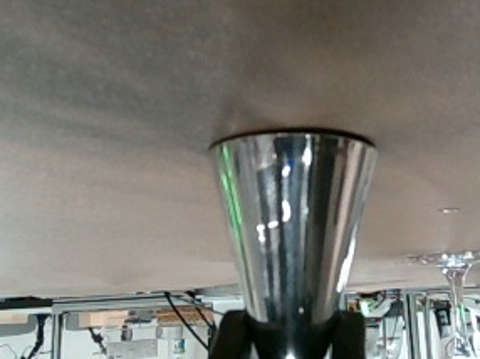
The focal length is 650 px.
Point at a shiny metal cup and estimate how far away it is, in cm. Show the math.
Pixel: (296, 187)
Endpoints: (290, 131), (328, 318)
Size in pixels = sqrt((328 - 290)^2 + (318 - 131)^2) = 191 px
Actual size ≈ 4.2 cm
Distance = focal length * actual size / size in pixels = 650 * 4.2 / 191 = 14.3 cm
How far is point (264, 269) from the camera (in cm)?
14.0
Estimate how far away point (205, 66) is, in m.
0.102
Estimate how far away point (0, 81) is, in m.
0.102
